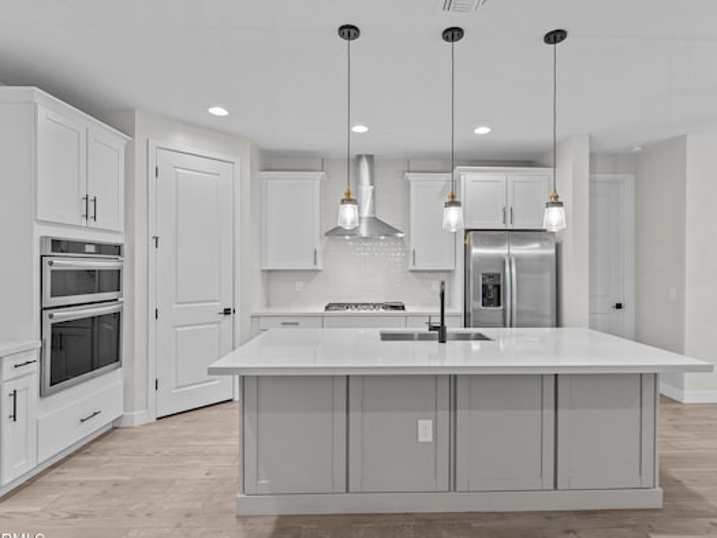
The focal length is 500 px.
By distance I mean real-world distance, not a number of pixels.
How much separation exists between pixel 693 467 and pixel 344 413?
7.40ft

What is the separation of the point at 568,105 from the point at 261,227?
3067 millimetres

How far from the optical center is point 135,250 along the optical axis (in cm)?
400

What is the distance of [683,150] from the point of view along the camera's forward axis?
4434 mm

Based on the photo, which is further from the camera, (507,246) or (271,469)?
(507,246)

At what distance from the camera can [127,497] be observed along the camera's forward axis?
2749 mm

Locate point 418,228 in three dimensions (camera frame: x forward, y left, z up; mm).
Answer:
(5160, -626, 416)

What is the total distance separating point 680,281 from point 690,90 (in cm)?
186

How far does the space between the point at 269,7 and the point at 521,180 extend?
10.4ft

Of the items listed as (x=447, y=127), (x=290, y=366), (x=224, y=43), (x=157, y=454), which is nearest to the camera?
(x=290, y=366)

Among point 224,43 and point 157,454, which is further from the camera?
point 157,454

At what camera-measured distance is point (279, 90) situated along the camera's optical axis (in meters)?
3.56

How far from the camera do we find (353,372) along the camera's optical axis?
218 cm

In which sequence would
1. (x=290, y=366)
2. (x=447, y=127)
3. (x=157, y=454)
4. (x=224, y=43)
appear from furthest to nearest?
1. (x=447, y=127)
2. (x=157, y=454)
3. (x=224, y=43)
4. (x=290, y=366)

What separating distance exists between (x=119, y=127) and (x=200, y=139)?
0.64 meters

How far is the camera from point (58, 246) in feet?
10.4

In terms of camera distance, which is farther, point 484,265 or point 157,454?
point 484,265

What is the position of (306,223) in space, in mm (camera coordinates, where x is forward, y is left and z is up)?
(5185, 529, 469)

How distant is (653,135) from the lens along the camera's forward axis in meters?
4.44

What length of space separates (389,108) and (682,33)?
195 centimetres

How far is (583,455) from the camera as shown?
2.49 metres

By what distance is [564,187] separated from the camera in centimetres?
460

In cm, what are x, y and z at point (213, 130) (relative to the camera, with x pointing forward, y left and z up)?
(453, 128, 123)
